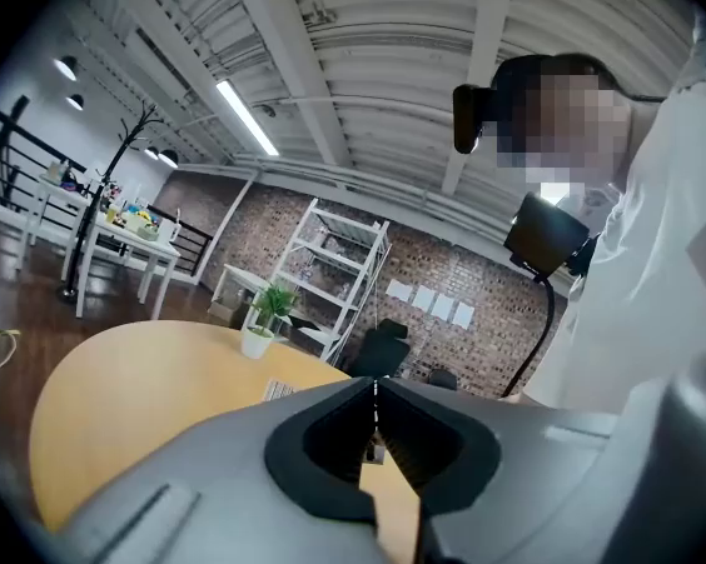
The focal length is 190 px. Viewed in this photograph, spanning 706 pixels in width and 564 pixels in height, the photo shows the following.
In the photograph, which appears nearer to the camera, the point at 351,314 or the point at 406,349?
the point at 406,349

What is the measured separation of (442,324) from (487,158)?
2073mm

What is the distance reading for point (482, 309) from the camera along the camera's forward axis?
7.164ft

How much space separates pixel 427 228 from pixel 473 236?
2.243ft

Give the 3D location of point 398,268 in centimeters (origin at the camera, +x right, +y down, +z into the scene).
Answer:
(62.9, -19.3, 254.8)

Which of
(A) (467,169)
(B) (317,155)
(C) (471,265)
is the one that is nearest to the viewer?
(A) (467,169)

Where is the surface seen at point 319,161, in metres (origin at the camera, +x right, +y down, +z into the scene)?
(-0.611, -2.109, 3.008)

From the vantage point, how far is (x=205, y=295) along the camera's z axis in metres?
2.91

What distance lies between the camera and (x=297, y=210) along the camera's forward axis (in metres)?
3.15

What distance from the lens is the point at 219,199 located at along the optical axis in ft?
12.00

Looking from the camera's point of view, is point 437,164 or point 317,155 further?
point 317,155

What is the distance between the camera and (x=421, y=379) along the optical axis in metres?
2.20

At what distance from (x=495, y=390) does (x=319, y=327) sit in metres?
2.50

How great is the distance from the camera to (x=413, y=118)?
5.119 feet

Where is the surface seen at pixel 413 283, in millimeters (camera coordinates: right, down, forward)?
(822, 15, 2470)

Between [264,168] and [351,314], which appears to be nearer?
[351,314]

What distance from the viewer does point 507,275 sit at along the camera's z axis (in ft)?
7.10

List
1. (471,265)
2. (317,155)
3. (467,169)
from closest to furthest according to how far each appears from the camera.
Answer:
(467,169) < (471,265) < (317,155)

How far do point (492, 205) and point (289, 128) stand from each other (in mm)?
3248

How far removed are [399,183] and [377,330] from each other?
72.44 inches

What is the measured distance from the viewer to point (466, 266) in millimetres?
2344

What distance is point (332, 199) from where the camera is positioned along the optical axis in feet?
9.84

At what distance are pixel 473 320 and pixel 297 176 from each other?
3.84 m
